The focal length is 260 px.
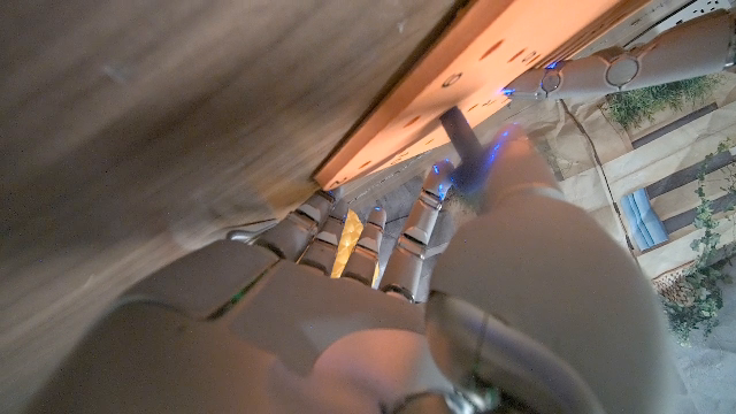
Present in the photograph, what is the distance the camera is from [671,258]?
1.824ft
